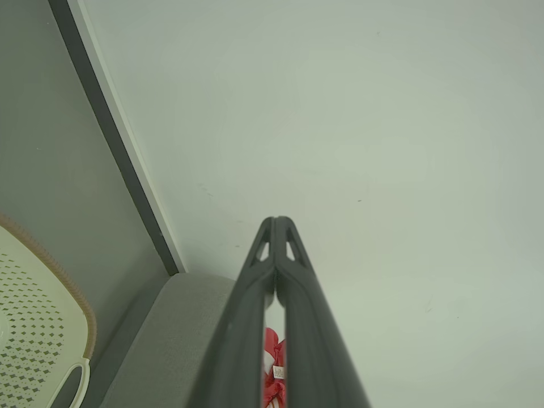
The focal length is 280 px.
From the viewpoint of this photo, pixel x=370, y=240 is 0.642 meters away.
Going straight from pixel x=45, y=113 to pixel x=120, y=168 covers 0.186 meters.
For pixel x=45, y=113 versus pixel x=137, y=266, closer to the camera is pixel x=45, y=113.
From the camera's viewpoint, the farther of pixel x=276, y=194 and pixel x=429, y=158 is pixel x=276, y=194.
